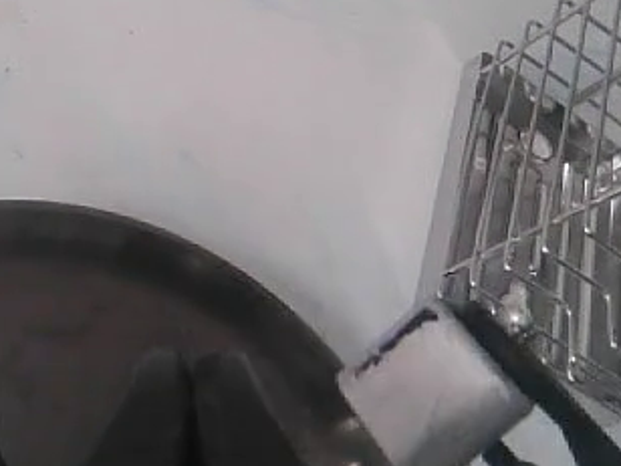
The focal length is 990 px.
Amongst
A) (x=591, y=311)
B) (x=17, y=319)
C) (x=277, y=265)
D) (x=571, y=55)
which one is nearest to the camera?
(x=17, y=319)

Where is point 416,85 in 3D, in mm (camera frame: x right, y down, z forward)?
(51, -71, 485)

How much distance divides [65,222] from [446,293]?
16.0 cm

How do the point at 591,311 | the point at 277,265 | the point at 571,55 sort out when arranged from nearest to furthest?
the point at 277,265 → the point at 591,311 → the point at 571,55

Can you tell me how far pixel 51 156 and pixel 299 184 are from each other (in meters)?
0.109

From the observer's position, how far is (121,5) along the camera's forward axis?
0.400 metres

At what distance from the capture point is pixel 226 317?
0.355 metres

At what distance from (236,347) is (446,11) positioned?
255 millimetres

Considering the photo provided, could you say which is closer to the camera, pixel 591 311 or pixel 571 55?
pixel 591 311

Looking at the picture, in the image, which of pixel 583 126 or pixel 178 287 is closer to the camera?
pixel 178 287

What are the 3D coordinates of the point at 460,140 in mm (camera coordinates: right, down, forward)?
(69, -43, 472)

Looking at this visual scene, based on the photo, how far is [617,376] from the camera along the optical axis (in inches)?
17.68

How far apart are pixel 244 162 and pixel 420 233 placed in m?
0.087

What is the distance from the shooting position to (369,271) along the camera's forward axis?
41.0cm

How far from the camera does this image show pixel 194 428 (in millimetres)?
96

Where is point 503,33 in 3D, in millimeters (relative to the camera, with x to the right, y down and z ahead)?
(103, -108, 549)

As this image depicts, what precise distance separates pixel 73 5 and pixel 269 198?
111 millimetres

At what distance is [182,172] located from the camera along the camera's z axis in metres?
0.377

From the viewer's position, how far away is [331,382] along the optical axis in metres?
0.366

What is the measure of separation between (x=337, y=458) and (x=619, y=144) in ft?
0.906

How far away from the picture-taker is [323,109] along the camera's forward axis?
1.444ft

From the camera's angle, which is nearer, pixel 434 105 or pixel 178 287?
pixel 178 287

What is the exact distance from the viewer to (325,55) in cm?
45.8
